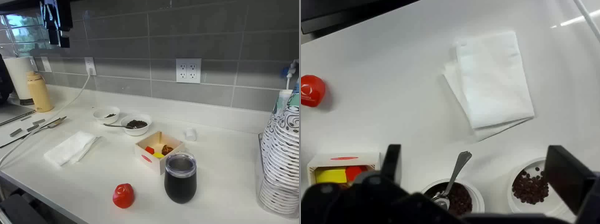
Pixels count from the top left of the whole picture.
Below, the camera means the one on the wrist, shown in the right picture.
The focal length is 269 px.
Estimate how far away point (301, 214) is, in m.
0.093
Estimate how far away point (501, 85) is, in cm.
54.8
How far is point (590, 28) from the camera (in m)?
0.544
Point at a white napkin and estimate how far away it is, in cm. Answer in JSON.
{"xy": [493, 81], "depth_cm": 54.5}
